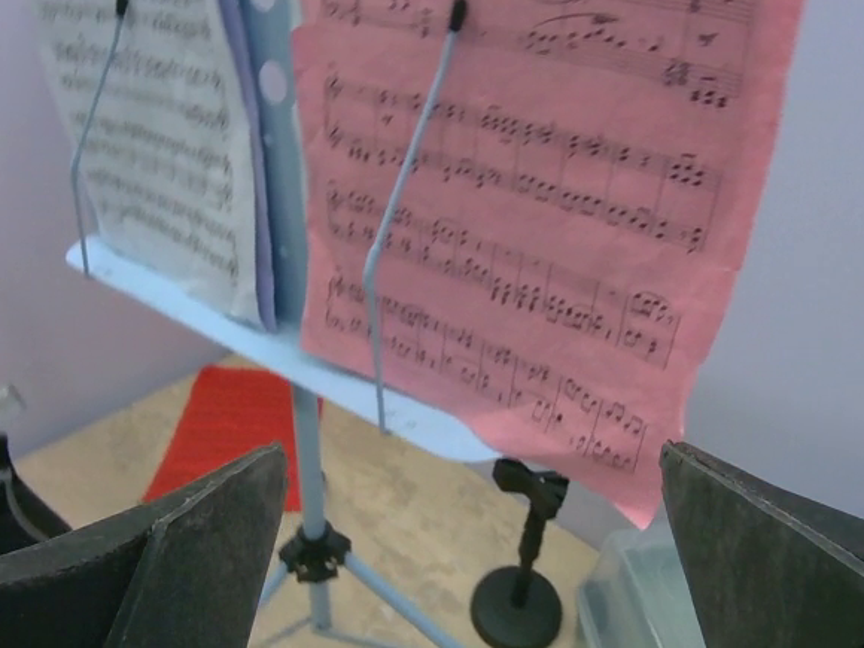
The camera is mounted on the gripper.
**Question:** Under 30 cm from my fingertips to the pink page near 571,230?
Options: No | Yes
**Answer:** Yes

